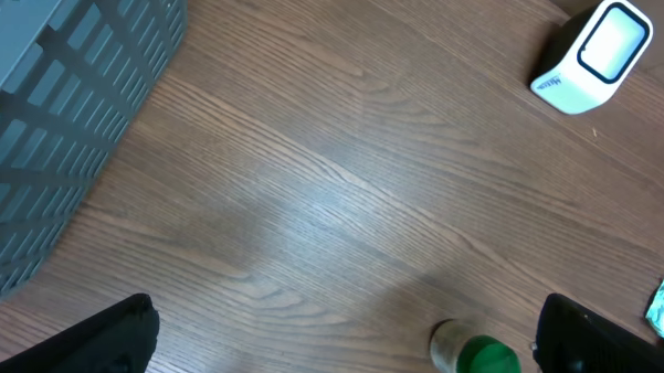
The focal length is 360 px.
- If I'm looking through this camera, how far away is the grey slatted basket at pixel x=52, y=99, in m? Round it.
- 0.20 m
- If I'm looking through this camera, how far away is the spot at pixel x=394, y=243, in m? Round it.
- 0.45 m
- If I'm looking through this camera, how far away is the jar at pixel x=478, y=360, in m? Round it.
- 0.36 m
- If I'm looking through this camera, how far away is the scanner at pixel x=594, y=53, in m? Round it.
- 0.45 m
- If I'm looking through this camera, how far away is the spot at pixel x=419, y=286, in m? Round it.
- 0.46 m
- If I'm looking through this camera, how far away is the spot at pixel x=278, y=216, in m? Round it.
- 0.42 m
